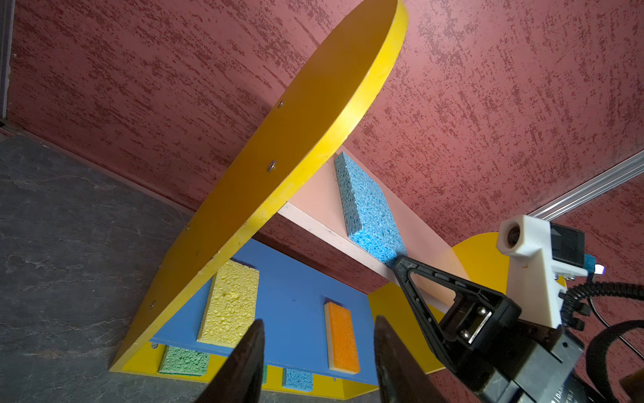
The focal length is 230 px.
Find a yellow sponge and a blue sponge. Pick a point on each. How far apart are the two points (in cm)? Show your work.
Yellow sponge: at (229, 314), depth: about 33.9 cm
Blue sponge: at (372, 228), depth: about 19.8 cm
Offset across the image: about 22.7 cm
Depth offset = 33.9 - 19.8 = 14.1 cm
Distance = sqrt(offset across the image^2 + depth offset^2) = sqrt(22.7^2 + 14.1^2) = 26.7 cm
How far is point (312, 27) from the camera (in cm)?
37.2
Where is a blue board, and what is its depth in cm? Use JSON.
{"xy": [293, 293], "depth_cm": 46.8}
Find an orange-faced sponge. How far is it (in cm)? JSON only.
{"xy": [340, 339], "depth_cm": 46.0}
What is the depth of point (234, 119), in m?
0.458
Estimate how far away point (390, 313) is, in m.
0.580
